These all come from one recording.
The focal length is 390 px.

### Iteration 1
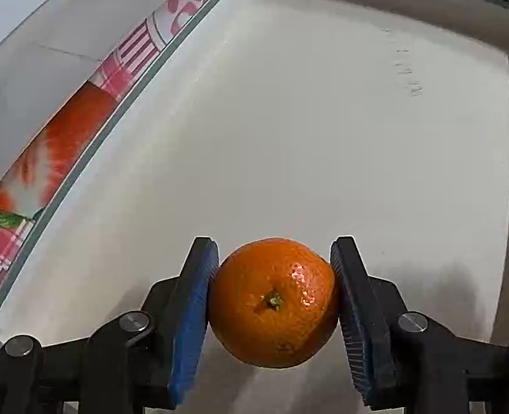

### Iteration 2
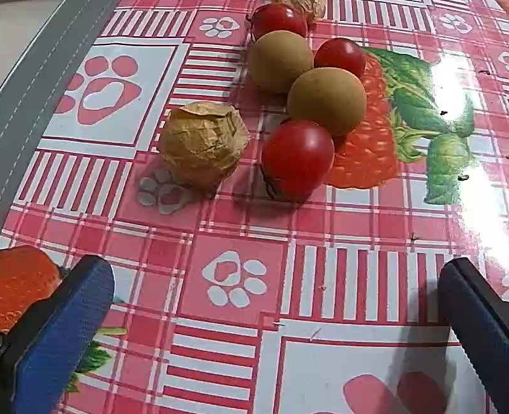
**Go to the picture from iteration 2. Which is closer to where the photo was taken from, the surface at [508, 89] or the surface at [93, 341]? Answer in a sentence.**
The nearer one is the surface at [93, 341].

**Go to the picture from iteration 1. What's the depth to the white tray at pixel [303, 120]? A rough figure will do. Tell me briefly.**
Close to 20 centimeters.

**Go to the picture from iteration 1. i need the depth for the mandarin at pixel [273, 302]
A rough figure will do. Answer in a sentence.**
It's 10 centimeters away.

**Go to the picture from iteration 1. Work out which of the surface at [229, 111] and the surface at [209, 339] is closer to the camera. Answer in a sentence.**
That would be the surface at [209, 339].

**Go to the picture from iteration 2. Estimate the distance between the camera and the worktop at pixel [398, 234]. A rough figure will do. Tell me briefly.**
Approximately 12 centimeters.

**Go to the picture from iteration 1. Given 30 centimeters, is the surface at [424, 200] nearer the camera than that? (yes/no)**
Yes.

